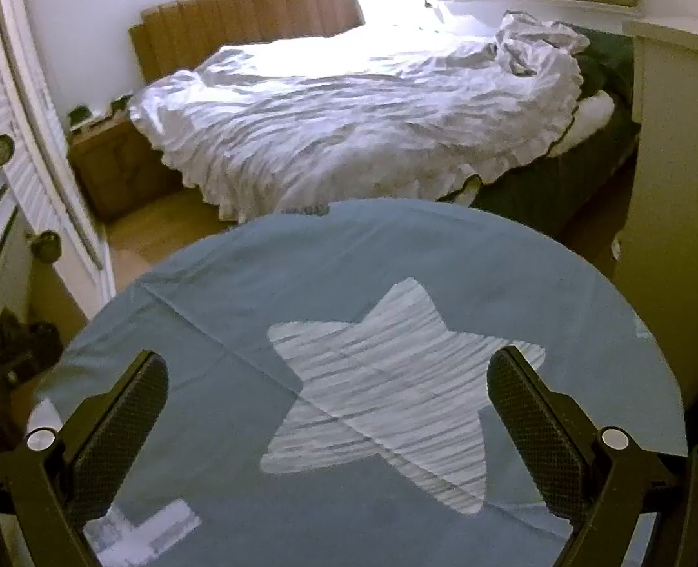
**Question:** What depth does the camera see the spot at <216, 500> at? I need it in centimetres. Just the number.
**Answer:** 23.9

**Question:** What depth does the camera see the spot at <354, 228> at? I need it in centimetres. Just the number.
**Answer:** 45.7

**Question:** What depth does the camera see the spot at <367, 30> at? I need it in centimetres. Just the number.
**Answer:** 230.2

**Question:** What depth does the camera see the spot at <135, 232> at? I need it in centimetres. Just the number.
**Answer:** 178.6

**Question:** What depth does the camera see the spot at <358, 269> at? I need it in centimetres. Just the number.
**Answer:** 40.5

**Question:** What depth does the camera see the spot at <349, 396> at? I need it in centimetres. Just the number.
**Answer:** 29.5

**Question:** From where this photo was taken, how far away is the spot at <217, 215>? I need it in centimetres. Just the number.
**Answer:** 174.9

